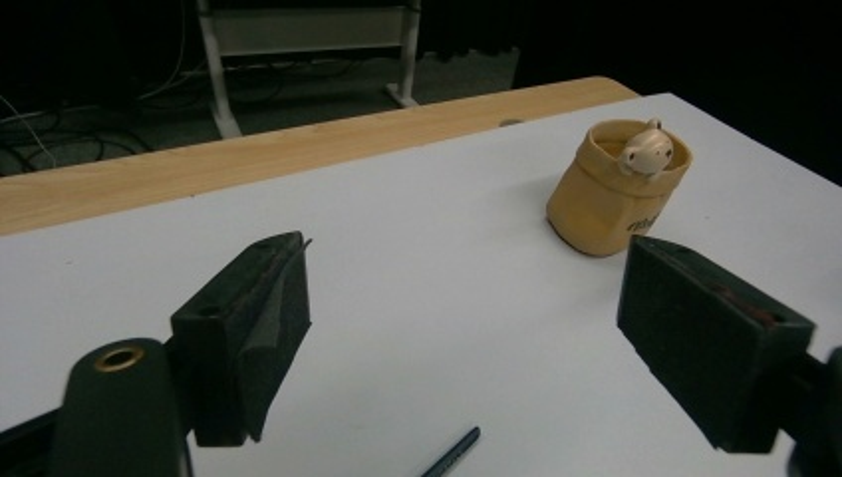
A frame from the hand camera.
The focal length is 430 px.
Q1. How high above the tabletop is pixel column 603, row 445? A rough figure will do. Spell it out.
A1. Zero inches.

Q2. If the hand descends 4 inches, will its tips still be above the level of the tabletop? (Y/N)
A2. Y.

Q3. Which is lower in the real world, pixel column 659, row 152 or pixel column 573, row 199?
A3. Pixel column 573, row 199.

